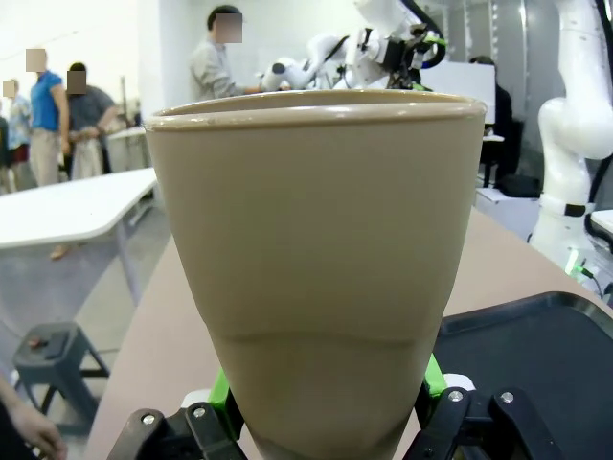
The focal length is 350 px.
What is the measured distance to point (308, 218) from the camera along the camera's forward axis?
0.06 metres

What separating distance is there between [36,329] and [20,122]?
3388mm

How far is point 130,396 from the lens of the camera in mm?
265

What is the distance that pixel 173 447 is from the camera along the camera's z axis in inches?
3.29

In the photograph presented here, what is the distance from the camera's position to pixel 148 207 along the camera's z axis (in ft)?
11.39

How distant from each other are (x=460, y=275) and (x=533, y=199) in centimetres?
185.3

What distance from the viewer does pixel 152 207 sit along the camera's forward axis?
351.6 centimetres

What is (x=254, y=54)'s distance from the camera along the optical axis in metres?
4.30

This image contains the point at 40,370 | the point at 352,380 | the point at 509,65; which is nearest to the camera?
the point at 352,380

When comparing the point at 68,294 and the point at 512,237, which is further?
the point at 68,294

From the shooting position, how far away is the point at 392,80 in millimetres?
638

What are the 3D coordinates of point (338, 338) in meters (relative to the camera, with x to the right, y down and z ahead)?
(0.007, 0.023, 0.074)

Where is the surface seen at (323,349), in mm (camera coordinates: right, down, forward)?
(4, 25, 76)

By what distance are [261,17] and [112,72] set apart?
207.5 cm

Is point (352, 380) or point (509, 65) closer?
point (352, 380)

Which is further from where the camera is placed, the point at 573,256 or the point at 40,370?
the point at 40,370

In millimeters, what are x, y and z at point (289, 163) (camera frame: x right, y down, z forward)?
(-3, -12, 56)

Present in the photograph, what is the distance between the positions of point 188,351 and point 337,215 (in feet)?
1.04

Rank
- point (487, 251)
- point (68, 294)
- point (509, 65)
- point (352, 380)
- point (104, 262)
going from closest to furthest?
point (352, 380) < point (487, 251) < point (68, 294) < point (104, 262) < point (509, 65)

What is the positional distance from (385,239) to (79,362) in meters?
1.32

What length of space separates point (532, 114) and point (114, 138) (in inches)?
161.32

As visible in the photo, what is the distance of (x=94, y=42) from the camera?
133.77 inches

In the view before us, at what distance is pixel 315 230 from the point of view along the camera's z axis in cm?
6.1
